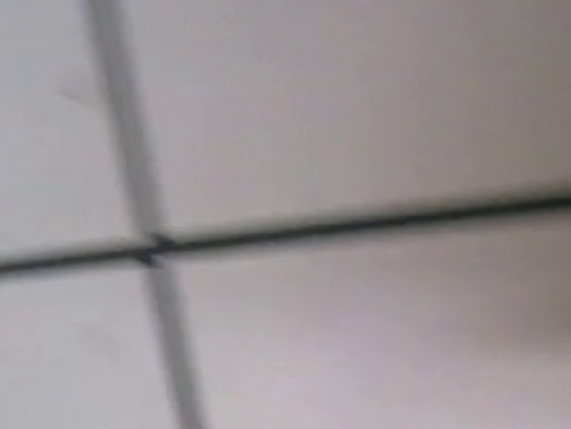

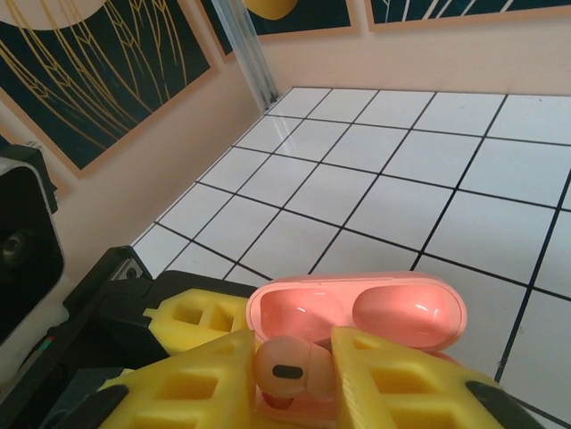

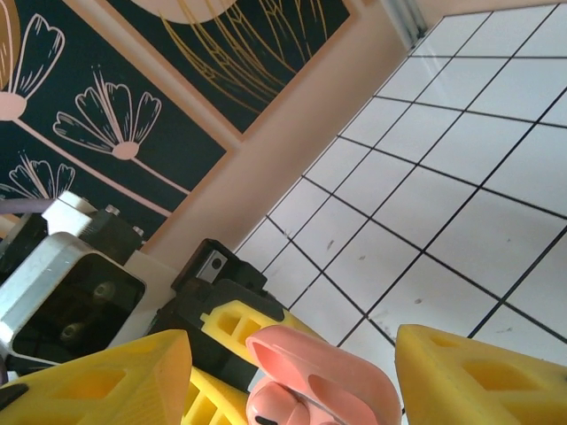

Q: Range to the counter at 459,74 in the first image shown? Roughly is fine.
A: about 13 cm
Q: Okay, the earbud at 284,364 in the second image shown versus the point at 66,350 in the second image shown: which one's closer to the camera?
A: the earbud at 284,364 in the second image shown
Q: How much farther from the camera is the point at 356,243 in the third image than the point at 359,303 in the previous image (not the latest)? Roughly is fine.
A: 38 cm
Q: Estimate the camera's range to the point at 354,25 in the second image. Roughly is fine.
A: about 56 cm
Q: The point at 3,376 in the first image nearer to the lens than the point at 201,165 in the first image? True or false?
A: false
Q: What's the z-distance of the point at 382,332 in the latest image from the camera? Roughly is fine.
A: about 38 cm
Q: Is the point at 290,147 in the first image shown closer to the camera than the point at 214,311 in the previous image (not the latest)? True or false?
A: false
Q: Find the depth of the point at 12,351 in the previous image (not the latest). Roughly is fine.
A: about 10 cm
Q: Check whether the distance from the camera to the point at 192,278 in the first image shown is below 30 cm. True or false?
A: true
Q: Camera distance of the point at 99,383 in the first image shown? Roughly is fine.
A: about 18 cm
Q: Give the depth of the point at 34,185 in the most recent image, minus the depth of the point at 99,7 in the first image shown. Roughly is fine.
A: 39 cm
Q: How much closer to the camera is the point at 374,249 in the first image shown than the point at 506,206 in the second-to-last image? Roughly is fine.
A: 23 cm
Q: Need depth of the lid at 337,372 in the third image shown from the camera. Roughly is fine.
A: about 10 cm
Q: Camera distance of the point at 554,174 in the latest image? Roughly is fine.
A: about 36 cm
